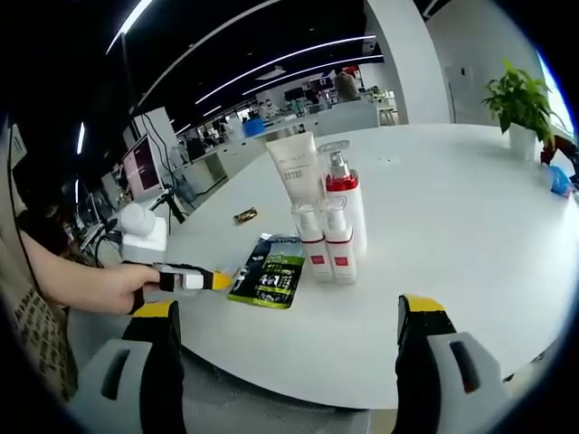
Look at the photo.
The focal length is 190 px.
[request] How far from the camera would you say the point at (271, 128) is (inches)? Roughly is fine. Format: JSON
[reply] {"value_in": 105}
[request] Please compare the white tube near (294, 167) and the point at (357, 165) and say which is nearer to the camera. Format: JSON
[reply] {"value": "white tube near (294, 167)"}
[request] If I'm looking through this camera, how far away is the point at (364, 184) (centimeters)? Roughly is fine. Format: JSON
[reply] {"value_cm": 44}
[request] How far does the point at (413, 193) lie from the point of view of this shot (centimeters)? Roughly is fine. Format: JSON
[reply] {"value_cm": 34}
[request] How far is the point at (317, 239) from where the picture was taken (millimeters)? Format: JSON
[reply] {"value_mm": 206}
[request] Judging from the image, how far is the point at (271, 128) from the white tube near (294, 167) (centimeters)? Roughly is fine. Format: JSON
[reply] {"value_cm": 277}
